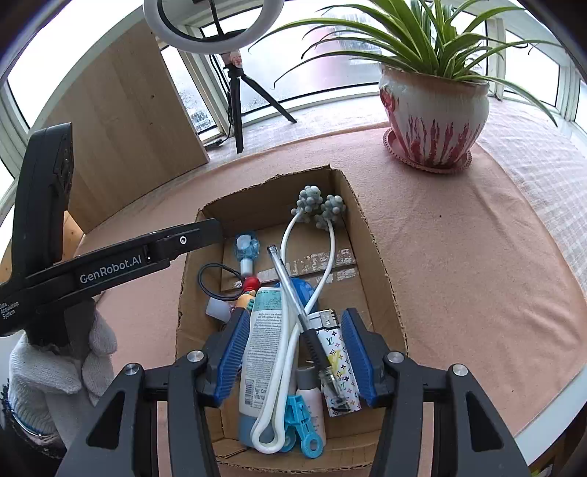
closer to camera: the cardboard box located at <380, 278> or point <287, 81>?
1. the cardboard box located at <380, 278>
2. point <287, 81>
1.
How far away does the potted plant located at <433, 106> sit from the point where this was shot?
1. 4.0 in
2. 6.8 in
2.
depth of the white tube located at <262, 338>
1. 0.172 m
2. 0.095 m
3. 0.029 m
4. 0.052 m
1.
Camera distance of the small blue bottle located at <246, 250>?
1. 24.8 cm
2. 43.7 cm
1.
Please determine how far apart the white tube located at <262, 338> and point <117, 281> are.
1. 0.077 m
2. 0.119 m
2.
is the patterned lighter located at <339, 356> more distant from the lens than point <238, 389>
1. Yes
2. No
2.
